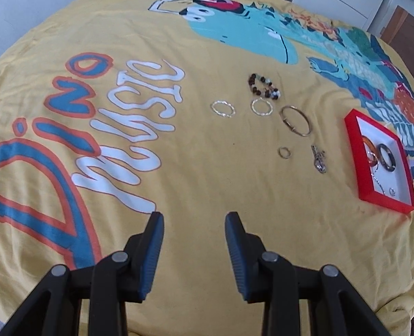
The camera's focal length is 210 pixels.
| viewer distance to point column 155, row 30 | 41.7 cm |
| measured depth of point column 268, row 103 | 35.9 cm |
| depth of point column 138, row 96 | 30.1 cm |
| further back: point column 251, row 145 or the yellow bedspread near column 191, row 191 | point column 251, row 145 |
| estimated depth of point column 202, row 127 | 30.0 cm |
| range the yellow bedspread near column 191, row 191 to point column 138, row 96 | 17.6 cm |
